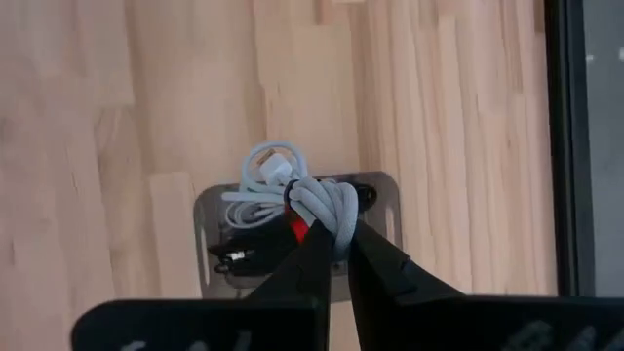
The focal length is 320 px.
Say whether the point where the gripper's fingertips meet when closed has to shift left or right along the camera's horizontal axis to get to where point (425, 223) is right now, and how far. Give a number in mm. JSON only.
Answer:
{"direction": "right", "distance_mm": 137}

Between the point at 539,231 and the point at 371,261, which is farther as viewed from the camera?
the point at 539,231

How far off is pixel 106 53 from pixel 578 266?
0.66 metres

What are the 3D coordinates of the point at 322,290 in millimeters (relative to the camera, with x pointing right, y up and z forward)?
(2, -23, 63)

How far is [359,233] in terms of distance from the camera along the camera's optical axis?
94mm

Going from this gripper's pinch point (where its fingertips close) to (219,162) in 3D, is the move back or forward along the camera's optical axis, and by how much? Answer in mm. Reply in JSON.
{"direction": "forward", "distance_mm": 256}

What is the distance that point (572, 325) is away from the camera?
0.120ft

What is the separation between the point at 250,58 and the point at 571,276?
1.732 ft

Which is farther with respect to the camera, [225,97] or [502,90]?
[502,90]

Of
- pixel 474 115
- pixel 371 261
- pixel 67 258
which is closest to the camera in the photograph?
pixel 371 261

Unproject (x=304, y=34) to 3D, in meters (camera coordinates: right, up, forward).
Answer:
(-0.010, 0.170, 0.376)

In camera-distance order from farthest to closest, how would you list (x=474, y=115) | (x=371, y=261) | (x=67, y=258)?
(x=474, y=115) > (x=67, y=258) > (x=371, y=261)

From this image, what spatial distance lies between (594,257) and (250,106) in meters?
0.53

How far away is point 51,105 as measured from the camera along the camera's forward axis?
33.4 cm

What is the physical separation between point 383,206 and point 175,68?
0.964 ft

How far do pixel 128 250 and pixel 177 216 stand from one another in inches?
2.56

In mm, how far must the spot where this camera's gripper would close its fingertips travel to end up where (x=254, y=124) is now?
284

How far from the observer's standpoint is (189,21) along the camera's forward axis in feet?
1.16

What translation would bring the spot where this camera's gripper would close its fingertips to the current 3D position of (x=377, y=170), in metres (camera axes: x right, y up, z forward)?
(0.071, 0.027, 0.293)

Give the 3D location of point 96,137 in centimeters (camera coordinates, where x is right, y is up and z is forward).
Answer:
(-23.7, 4.3, 34.2)

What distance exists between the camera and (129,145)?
1.142 ft

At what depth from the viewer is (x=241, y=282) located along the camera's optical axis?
372 millimetres

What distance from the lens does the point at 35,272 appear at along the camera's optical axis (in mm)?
338

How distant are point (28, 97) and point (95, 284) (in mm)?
211

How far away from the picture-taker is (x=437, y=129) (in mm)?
414

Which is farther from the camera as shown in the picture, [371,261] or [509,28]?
[509,28]

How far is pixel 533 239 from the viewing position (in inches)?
17.64
